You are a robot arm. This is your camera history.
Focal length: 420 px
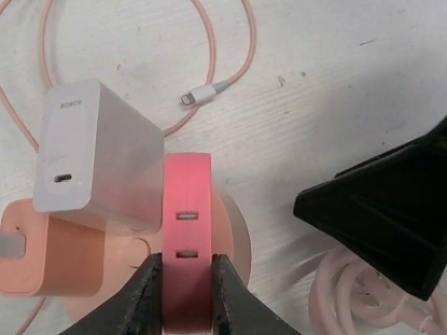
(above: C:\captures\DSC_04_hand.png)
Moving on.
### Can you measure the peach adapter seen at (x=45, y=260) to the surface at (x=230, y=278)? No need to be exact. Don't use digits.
three inches

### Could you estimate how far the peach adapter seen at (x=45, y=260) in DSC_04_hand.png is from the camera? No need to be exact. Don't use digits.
six inches

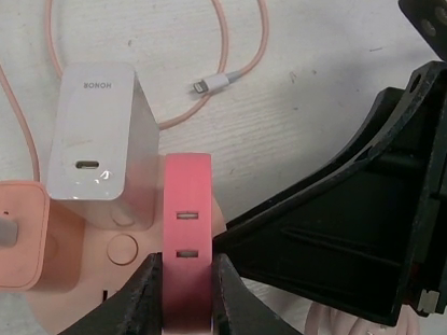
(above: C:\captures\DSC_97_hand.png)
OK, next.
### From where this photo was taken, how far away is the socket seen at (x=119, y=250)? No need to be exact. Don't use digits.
seven inches

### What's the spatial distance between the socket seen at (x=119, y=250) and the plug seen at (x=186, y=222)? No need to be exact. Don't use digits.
two inches

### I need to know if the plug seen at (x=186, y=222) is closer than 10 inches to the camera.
yes

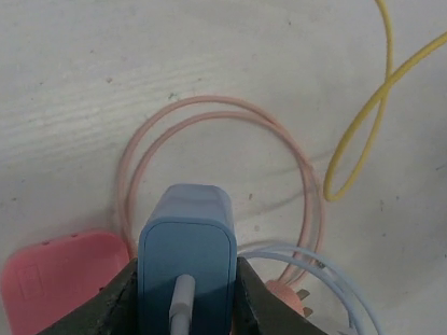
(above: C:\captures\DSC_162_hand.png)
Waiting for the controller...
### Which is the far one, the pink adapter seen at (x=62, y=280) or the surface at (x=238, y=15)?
the surface at (x=238, y=15)

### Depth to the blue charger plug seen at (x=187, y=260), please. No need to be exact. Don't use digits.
five inches

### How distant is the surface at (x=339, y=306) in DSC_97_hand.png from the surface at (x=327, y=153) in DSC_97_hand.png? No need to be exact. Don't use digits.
five inches

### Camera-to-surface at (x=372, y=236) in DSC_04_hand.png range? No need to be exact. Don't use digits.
eight inches

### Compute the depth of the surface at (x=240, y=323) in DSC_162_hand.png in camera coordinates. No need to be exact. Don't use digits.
four inches

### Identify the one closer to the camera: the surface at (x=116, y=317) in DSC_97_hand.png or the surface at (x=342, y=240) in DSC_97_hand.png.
the surface at (x=116, y=317) in DSC_97_hand.png

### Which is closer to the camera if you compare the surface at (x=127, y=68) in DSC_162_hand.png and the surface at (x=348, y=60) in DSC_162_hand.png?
the surface at (x=127, y=68) in DSC_162_hand.png

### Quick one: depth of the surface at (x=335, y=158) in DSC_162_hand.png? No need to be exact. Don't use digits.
ten inches

